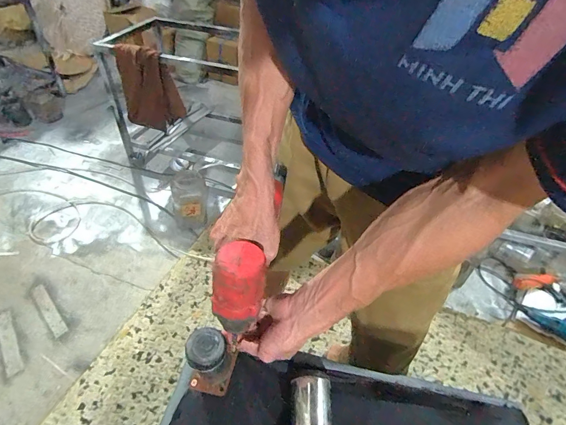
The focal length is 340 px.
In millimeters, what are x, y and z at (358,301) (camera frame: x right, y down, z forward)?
(85, 99, 383)

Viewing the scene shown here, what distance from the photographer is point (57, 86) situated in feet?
7.49

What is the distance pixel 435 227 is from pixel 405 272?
59 mm

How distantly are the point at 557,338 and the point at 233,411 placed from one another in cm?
128.4

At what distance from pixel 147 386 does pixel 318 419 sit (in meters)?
0.80

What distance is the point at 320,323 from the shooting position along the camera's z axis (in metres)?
0.42

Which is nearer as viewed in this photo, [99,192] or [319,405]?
[319,405]

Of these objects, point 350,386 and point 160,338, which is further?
point 160,338

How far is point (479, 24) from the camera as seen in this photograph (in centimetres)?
15.3

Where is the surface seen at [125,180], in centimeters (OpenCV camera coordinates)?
(-82.2, -16.9, 176.0)

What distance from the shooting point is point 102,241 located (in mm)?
1448

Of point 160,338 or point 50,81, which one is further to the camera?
point 50,81

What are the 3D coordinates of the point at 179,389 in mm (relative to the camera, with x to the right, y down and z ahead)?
(-142, 242, 466)

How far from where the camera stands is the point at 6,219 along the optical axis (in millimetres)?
1539

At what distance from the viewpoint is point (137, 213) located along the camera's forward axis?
1584 millimetres

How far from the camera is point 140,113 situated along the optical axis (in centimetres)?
145.7

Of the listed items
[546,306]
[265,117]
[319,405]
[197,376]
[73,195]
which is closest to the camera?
[265,117]

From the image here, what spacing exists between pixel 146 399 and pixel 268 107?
0.98 m

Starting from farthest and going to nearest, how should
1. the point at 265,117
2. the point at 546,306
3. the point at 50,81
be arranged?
the point at 50,81 → the point at 546,306 → the point at 265,117

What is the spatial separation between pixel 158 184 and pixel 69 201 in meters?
0.41

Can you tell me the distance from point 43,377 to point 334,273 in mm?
1133

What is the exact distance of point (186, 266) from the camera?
134.8 cm

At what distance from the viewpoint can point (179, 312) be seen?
1.20 metres
